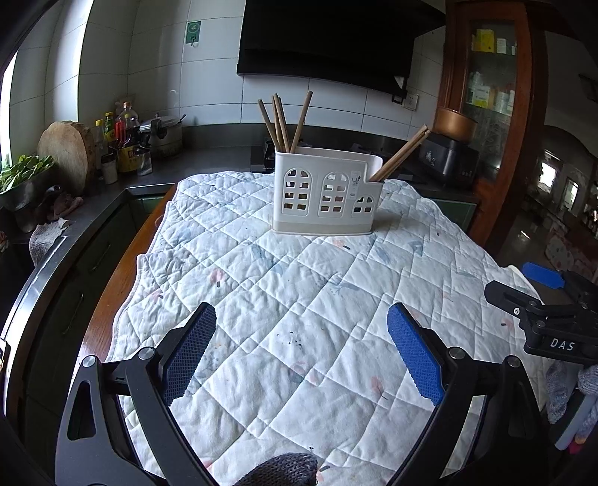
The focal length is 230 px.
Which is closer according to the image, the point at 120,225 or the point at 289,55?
the point at 120,225

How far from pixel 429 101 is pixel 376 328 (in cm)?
146.2

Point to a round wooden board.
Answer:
(65, 150)

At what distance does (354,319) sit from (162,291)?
0.829 ft

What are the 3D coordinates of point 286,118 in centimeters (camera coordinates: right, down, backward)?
(-7.6, -62.4, -105.3)

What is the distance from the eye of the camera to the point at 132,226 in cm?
64.3

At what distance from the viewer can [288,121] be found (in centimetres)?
106.4

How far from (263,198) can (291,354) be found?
1.225ft

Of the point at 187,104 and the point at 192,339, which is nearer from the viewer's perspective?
the point at 192,339

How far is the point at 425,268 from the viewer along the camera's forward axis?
1.179ft

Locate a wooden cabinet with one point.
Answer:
(493, 93)

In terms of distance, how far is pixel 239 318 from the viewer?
0.818ft

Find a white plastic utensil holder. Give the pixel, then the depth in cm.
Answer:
[325,193], 36.7 cm

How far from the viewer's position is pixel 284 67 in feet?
2.762

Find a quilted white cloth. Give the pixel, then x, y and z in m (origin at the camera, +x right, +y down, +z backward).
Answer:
[299,298], at (-0.002, 0.072, -0.284)

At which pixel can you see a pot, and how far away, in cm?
(164, 136), 76.1 cm

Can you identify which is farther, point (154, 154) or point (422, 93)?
point (422, 93)

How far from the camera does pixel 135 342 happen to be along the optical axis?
19.3cm

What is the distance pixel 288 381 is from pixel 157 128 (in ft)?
3.098

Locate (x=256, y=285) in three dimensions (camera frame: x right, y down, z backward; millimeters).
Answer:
(-59, 58, -298)

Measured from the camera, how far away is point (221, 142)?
1.026 metres

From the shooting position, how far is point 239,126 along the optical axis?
1.006 m
